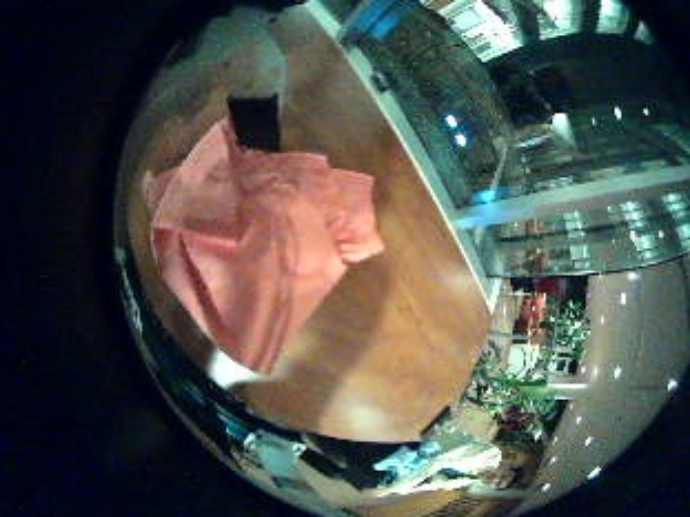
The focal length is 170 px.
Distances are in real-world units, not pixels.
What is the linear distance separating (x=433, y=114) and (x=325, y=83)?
702 mm

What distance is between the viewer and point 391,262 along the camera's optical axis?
33.4cm

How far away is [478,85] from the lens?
0.306 meters

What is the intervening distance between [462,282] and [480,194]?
0.617 metres

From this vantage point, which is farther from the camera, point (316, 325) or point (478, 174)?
point (478, 174)

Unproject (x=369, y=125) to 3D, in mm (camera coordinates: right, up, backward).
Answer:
(31, 291, -300)

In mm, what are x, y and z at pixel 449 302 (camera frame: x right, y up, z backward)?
(284, -141, -414)

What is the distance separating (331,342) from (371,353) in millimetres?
89

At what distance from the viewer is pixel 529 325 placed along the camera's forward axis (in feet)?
7.291

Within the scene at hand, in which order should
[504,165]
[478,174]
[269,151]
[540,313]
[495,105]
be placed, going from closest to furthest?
[269,151]
[495,105]
[504,165]
[478,174]
[540,313]

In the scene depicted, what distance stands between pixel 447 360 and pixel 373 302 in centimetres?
34.6

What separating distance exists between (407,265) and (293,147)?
31.8 cm

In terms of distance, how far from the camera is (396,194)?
0.335 meters

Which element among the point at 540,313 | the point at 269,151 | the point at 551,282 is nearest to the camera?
the point at 269,151

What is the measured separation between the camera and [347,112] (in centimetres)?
27.8

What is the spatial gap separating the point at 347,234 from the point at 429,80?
91.5 centimetres

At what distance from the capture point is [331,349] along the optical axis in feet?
0.939

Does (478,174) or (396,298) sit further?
(478,174)

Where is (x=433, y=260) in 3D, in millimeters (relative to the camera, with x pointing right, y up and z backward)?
(222, -12, -386)

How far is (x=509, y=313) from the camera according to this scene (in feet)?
7.192

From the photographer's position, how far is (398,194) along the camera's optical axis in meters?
0.338

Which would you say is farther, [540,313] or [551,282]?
[540,313]

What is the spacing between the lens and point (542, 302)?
213.4 centimetres
